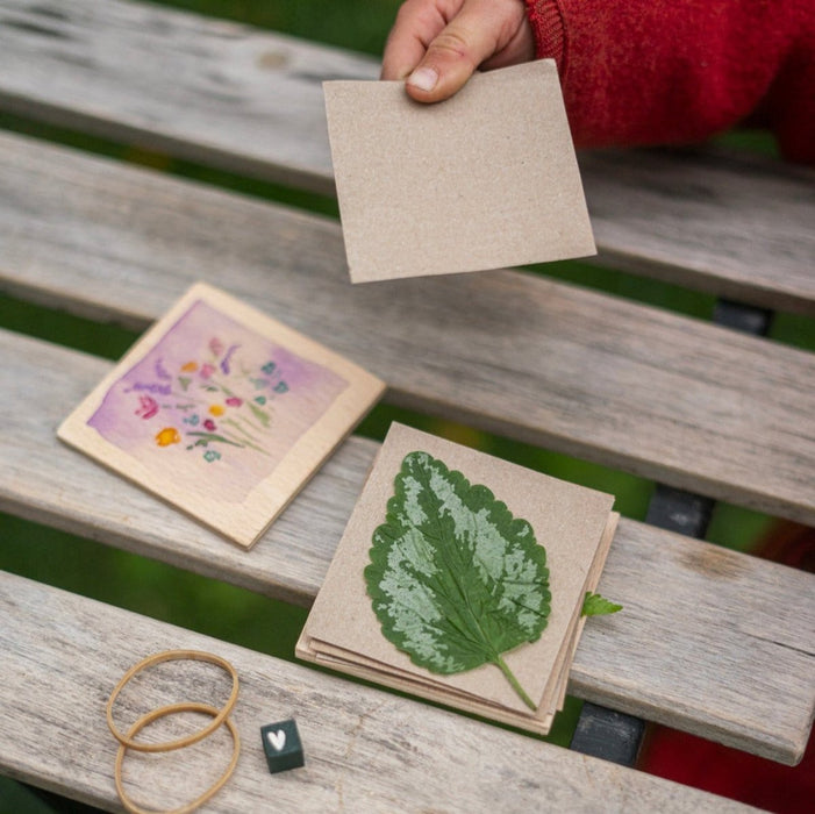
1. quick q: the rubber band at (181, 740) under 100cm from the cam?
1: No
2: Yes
2
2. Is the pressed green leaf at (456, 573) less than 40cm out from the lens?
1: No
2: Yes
1
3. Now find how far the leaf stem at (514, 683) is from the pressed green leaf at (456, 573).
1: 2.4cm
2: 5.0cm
2
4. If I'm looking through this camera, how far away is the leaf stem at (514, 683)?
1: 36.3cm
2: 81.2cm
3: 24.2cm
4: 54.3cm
4
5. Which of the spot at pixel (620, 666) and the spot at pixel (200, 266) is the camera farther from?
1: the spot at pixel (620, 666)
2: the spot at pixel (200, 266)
2
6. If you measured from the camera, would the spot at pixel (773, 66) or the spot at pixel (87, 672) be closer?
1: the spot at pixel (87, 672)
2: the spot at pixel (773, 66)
1
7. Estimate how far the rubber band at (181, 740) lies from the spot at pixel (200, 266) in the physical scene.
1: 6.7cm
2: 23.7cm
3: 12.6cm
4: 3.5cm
2
